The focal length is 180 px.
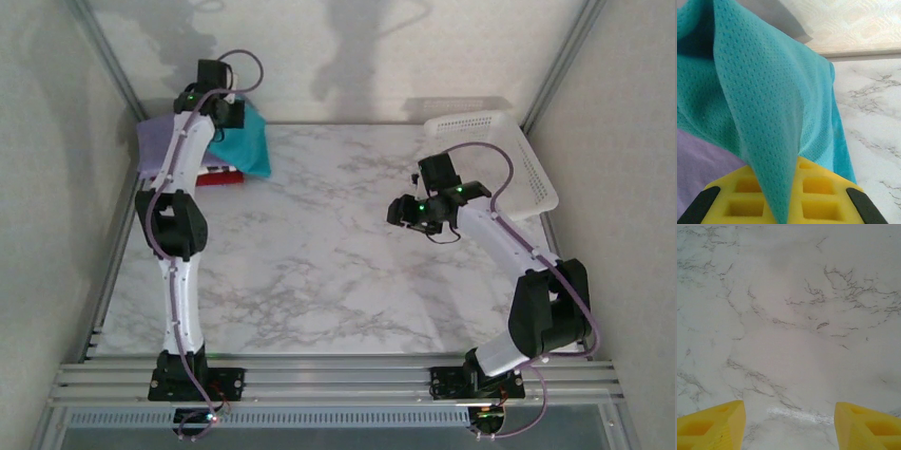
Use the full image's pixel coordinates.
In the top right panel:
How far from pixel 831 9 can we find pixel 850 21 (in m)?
0.034

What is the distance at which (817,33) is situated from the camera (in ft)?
0.798

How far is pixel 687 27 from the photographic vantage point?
0.056 metres

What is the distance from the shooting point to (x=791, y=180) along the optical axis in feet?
0.199

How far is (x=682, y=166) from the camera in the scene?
179mm

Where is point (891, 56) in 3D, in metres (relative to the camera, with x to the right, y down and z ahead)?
(0.161, -0.088, 0.294)

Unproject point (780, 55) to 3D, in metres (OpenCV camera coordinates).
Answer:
(-0.003, -0.021, 0.069)

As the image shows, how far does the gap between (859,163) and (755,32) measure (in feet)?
0.827

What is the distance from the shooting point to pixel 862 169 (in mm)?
261

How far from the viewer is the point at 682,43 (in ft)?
0.192

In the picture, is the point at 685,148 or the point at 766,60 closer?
the point at 766,60

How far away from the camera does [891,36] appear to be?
0.850 ft

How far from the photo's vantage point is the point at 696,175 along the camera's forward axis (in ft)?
0.582

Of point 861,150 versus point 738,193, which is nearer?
point 738,193

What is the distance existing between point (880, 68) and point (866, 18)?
0.324 ft

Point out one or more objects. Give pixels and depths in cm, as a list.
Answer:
- teal t-shirt [753,107]: 5.5 cm

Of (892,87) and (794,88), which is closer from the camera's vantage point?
(794,88)

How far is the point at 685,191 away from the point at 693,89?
15.7 cm
